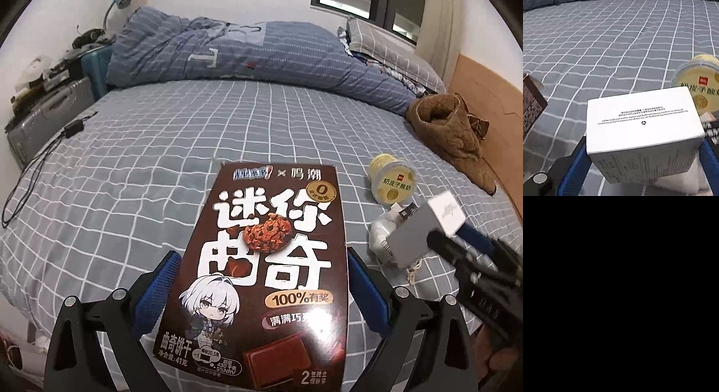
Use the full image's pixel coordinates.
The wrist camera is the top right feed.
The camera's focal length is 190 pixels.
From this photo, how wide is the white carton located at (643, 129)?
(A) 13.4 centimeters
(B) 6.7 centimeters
(B)
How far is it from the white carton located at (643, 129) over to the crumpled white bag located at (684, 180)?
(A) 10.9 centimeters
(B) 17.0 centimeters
(A)
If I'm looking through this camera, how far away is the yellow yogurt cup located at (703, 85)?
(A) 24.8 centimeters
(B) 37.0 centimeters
(A)
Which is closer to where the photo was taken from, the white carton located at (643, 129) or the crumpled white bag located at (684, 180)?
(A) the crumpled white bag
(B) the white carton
(B)
